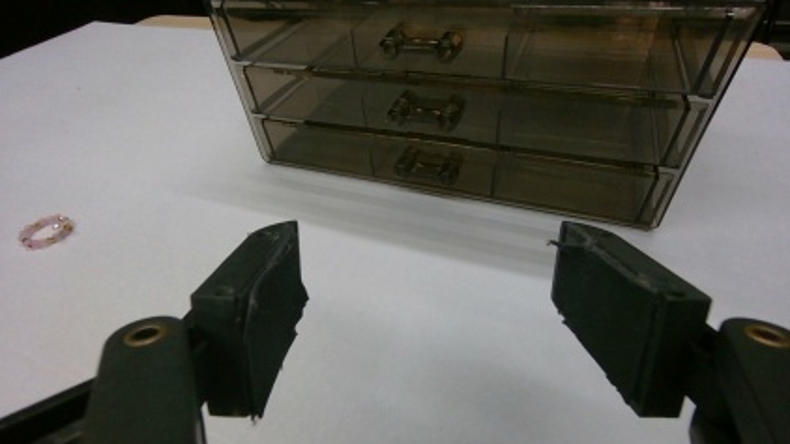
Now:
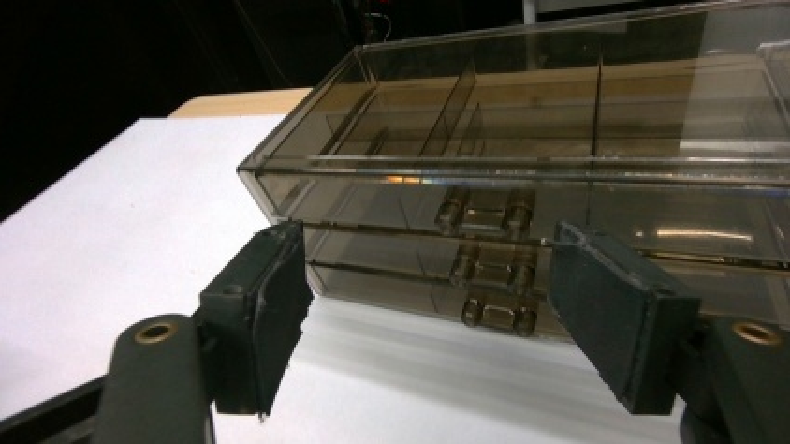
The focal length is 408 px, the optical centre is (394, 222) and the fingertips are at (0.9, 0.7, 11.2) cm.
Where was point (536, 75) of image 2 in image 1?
out of view
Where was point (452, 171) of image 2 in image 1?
[399, 0]
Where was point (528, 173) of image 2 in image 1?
[467, 0]
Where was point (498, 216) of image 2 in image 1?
[434, 44]
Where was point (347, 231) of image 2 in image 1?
[299, 74]
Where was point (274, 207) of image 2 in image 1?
[236, 50]
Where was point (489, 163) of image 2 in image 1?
out of view
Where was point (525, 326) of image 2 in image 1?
[448, 174]
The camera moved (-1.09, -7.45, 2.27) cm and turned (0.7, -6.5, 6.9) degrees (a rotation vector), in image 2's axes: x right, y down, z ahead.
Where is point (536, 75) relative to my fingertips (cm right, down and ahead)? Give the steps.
Same point in image 1: out of view, so can't triangulate
Depth ≈ 23.8 cm
Right of the camera = (x - centre x) · depth / focal length = (536 - 394) · 23.8 / 408 = 8.3 cm
Down from the camera = (y - centre y) · depth / focal length = (75 - 222) · 23.8 / 408 = -8.6 cm
Offset = (right, down, depth) - fingertips = (8.3, -8.6, 23.8) - (0.9, 0.7, 11.2) = (7.4, -9.3, 12.6) cm
Would the fingertips close on that exact spot? no
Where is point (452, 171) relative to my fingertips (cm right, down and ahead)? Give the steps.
Same point in image 1: (399, 0)
Lens distortion: small
With the camera's turn undone = (399, 0) rotated by (-0.7, 6.5, -6.9) degrees = (419, 4)
Shift in y = 4 - 171 = -167 px
Pixels from centre = 4 - 222 = -218 px
Depth = (focal length · move down - pixels from centre · move ahead) / shift = (408 · (-7.45) - (-218) · 2.27) / (-167) = (-3039.6 - (-494.86)) / (-167) = -2544.74 / (-167) = 15.2 cm
Right of the camera = (x - centre x) · depth / focal length = (452 - 394) · 15.2 / 408 = 2.2 cm
Down from the camera = (y - centre y) · depth / focal length = (171 - 222) · 15.2 / 408 = -1.9 cm
Offset = (right, down, depth) - fingertips = (2.2, -1.9, 15.2) - (0.9, 0.7, 11.2) = (1.3, -2.6, 4.0) cm
Would the fingertips close on that exact spot? no
